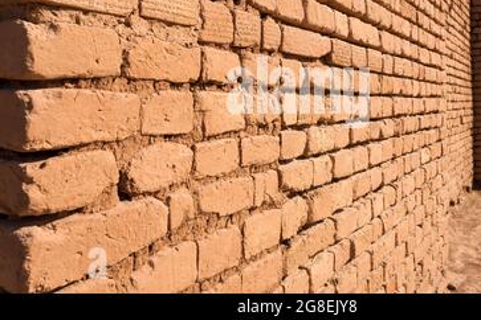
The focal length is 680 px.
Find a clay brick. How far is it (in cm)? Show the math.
Location: (163, 61)
Opposite edges: (127, 57), (200, 65)
Size in pixels = √((200 - 127)² + (65 - 57)²) = 73 px
Actual size ≈ 18.0 cm
Depth = focal length × actual size / size in pixels = 680 × 18.0 / 73 = 167.7 cm
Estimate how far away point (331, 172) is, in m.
2.120
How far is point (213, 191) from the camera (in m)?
1.762
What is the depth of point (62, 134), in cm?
154.2
